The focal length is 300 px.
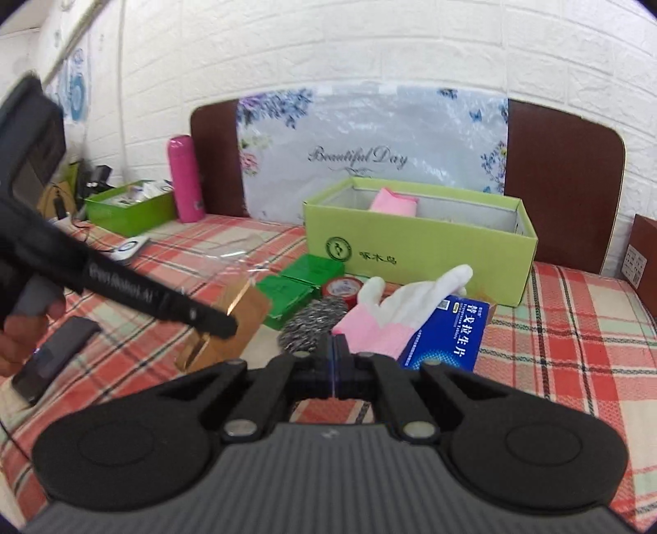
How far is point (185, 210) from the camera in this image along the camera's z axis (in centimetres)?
61.7

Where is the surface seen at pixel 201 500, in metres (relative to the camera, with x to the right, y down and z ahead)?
(-0.020, 0.037, 0.034)

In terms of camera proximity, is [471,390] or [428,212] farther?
[428,212]

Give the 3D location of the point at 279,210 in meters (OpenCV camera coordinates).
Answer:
(-0.098, -0.108, 0.587)

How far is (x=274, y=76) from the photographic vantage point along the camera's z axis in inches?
19.29

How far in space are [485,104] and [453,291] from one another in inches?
11.58

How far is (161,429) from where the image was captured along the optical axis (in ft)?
0.164

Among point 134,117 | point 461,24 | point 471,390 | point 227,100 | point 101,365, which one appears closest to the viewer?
point 471,390

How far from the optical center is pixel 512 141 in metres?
0.360

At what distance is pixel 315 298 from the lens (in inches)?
13.25

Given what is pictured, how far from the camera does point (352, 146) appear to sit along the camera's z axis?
0.470m

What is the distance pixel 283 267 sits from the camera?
0.408 m

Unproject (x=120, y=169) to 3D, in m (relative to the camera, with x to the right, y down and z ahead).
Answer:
(-0.708, -0.326, 0.820)

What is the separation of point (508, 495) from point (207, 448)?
5.4 cm

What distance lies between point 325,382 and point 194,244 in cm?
47.0

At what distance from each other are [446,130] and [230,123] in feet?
1.356

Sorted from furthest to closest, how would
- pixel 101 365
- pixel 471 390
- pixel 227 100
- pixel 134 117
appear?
pixel 134 117
pixel 227 100
pixel 101 365
pixel 471 390

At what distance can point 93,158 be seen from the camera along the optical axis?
88.8 cm

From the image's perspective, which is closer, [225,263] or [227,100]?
[225,263]

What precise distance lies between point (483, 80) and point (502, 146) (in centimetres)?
10.7

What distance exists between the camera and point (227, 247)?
476 mm

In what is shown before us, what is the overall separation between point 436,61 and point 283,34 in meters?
0.285

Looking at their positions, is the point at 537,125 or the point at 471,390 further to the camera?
the point at 537,125
